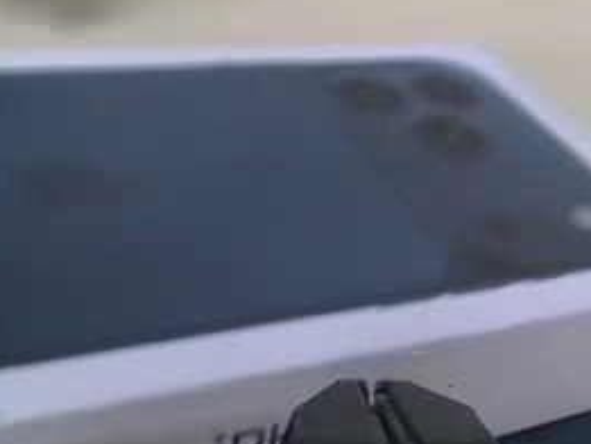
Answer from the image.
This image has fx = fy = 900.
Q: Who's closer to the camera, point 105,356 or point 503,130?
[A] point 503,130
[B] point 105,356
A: [B]
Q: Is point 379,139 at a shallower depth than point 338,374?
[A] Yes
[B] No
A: [B]
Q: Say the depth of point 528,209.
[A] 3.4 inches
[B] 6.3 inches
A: [B]
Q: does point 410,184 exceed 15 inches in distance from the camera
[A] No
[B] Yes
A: [A]
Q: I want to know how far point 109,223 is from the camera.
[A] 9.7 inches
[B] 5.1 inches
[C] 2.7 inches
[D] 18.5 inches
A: [B]
